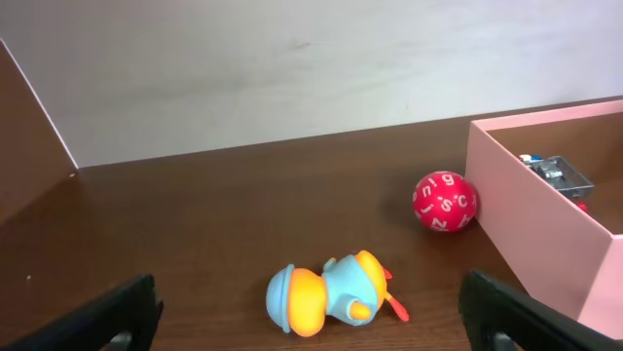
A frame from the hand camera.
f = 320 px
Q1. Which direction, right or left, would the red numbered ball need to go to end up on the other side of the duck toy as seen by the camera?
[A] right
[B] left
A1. [B]

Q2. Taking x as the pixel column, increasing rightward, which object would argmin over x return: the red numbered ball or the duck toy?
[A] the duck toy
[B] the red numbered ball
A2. [A]

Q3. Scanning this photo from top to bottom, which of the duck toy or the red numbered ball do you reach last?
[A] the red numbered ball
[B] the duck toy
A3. [B]

